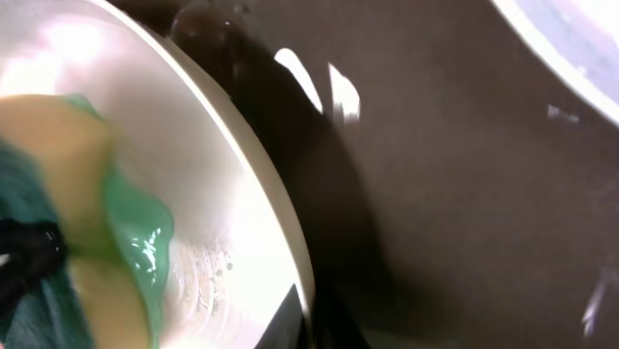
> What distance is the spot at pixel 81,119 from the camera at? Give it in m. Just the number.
0.121
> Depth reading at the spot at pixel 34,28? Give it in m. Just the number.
0.124
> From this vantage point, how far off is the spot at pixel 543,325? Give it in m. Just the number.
0.075
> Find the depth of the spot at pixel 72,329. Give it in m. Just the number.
0.120
